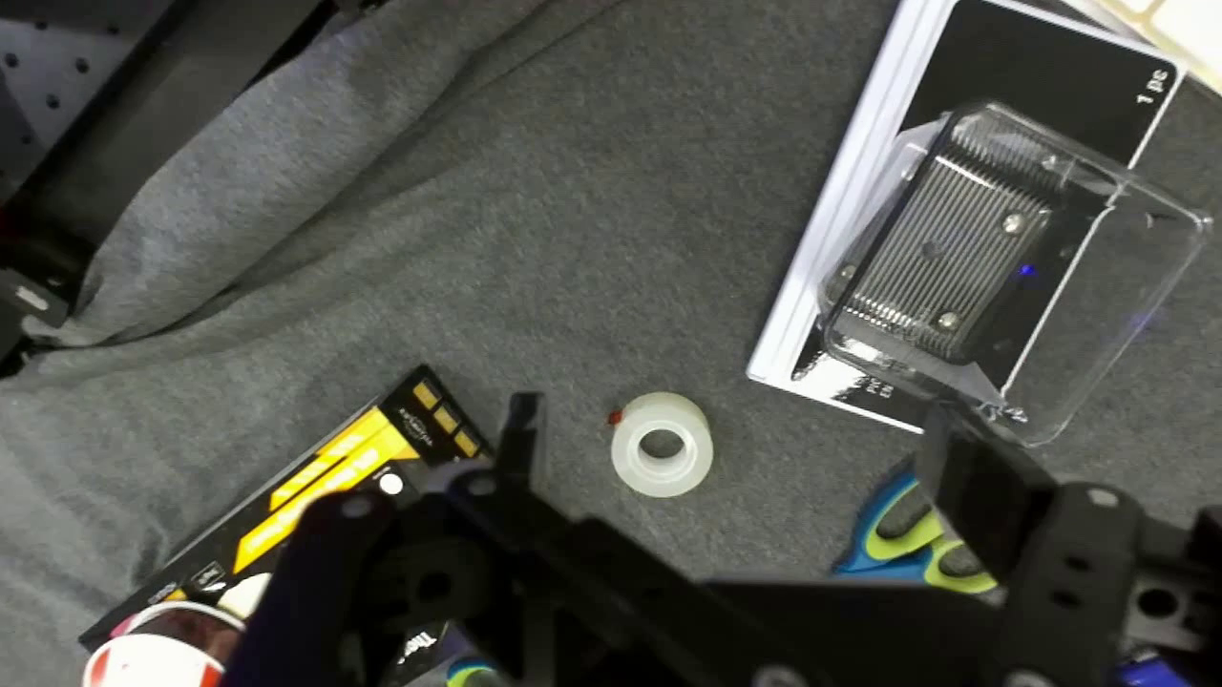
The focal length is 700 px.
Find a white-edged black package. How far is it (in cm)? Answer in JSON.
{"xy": [1040, 69], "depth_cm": 31.0}
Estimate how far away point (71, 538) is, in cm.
44.4
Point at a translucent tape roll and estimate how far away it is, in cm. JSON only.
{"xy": [661, 480], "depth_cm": 38.1}
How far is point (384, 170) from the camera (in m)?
0.357
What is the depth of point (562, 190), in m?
0.353
